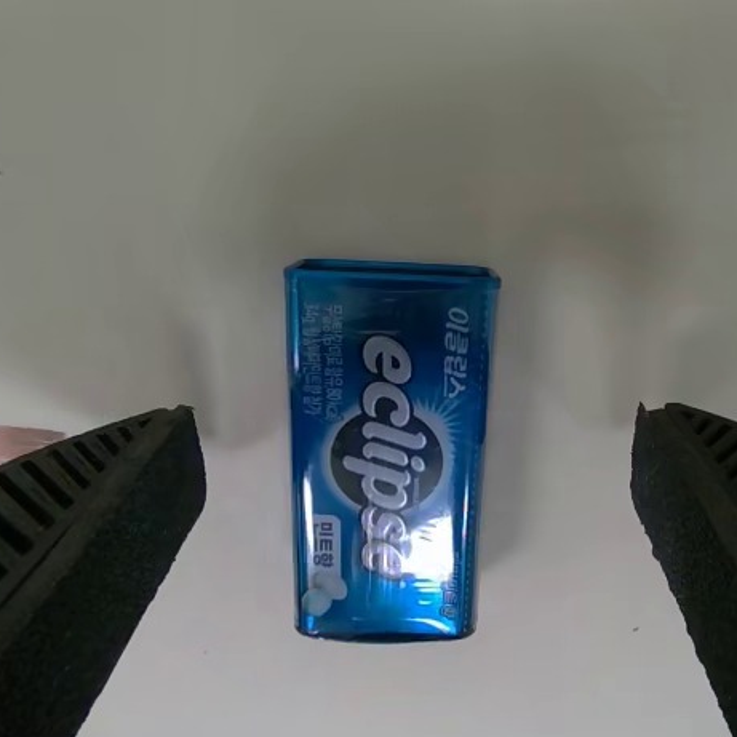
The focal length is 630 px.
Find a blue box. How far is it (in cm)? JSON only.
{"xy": [389, 339], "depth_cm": 11.9}
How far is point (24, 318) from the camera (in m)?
0.14
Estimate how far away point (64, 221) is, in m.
0.13
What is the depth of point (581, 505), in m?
0.15
